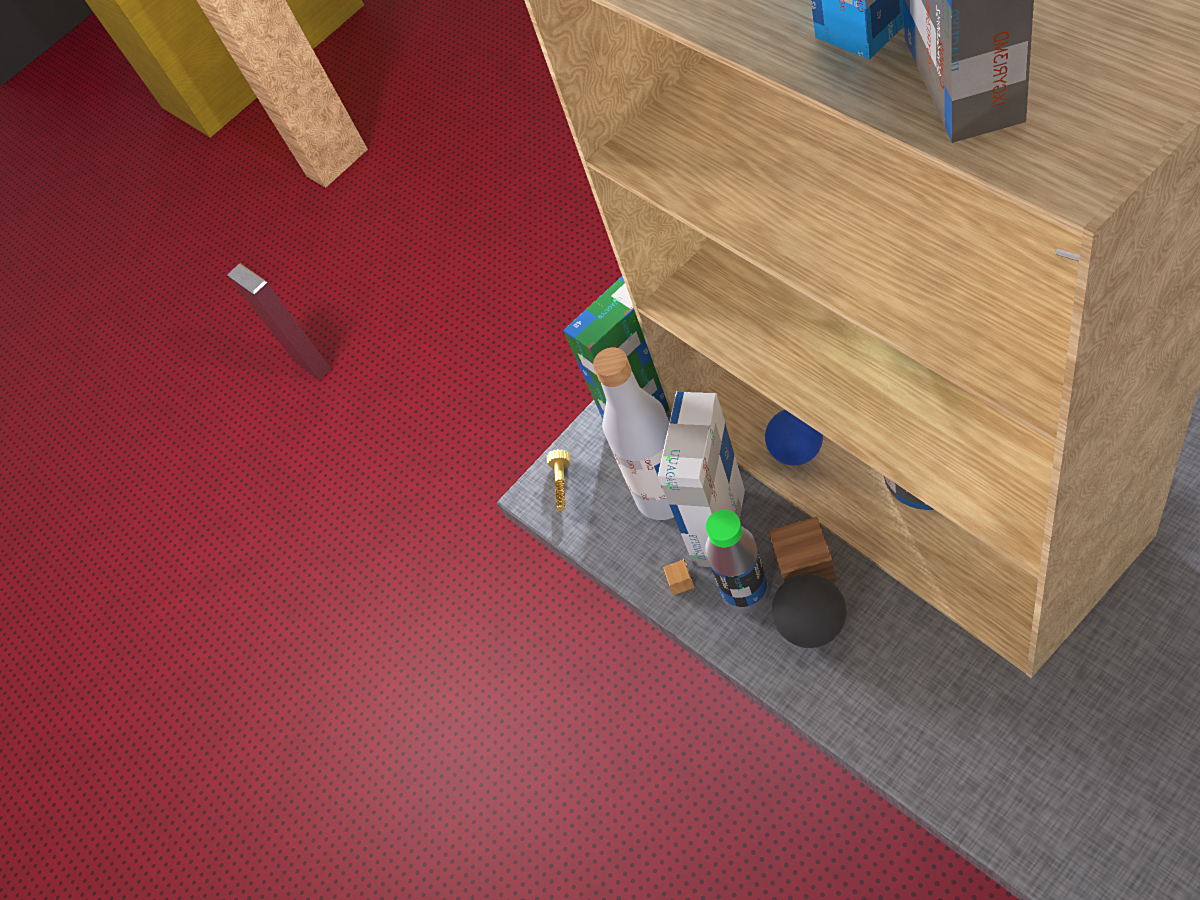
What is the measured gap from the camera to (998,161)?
59.6cm

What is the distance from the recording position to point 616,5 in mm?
738

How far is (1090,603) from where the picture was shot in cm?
102.2

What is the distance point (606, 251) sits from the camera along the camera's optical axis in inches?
100.75

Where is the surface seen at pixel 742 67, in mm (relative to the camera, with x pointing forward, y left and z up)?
(681, -82, 220)

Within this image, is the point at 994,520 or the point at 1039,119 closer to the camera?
the point at 1039,119

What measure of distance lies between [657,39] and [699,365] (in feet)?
1.258

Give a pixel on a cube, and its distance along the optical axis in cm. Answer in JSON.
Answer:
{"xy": [678, 577], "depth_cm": 113.1}

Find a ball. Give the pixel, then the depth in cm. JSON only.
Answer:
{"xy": [809, 610], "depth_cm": 103.6}

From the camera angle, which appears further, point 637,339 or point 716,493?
point 637,339

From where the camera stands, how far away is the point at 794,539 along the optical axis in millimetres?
1094

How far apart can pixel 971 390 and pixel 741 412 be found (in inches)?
19.40

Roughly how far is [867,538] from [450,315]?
5.267 feet

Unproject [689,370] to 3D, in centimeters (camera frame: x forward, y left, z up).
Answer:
(121.7, -9.2, 8.2)

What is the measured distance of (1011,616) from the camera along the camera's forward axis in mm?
1048

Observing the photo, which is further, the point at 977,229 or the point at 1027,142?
the point at 977,229

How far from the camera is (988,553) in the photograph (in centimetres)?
108.5

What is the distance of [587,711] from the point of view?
200.8 cm

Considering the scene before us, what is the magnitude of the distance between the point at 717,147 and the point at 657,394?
362 mm
